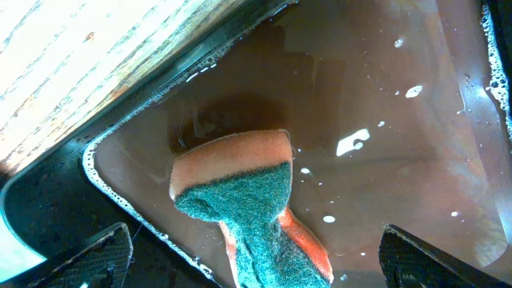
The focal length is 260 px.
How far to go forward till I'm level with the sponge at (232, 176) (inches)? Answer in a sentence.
Along the gripper's pointing direction, the sponge at (232, 176) lies ahead of the fingertips by 0.5 in.
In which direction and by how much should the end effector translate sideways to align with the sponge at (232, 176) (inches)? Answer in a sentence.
To line the gripper up with the sponge at (232, 176), it needs to move 0.3 in left.
